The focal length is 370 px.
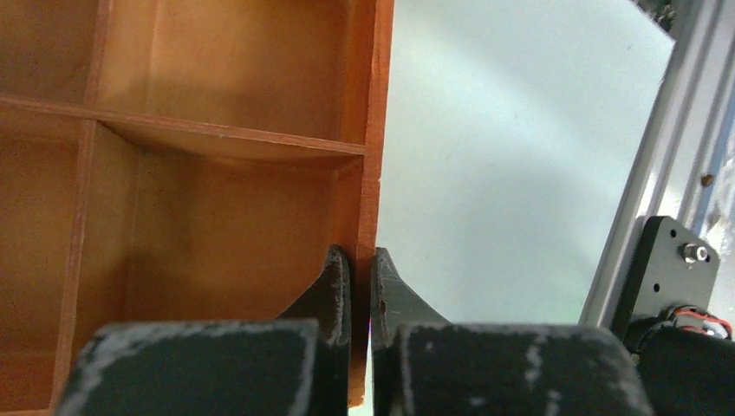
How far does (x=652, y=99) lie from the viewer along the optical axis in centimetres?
26.4

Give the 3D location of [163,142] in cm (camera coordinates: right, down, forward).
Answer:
(-7.2, -2.3, 12.8)

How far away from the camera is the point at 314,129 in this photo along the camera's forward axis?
0.513ft

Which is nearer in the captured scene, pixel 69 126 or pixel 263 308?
pixel 69 126

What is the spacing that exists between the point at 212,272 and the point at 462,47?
0.579 ft

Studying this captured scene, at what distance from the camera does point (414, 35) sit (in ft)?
0.661

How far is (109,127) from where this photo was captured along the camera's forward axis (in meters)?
0.116

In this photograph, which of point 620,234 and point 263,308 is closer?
point 263,308

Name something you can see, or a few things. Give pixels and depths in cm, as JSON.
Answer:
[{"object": "aluminium frame rail", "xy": [667, 146], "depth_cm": 26.4}]

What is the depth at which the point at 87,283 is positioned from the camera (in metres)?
0.113

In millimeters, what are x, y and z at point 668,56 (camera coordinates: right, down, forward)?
(220, -112, 271)

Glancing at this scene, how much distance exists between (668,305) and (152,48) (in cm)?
32.7

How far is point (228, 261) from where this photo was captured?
151mm

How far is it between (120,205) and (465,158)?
165mm

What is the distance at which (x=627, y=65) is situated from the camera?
0.839ft

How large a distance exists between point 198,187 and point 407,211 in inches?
3.97

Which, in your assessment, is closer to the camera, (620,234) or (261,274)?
(261,274)

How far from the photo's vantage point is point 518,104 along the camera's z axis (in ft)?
0.733
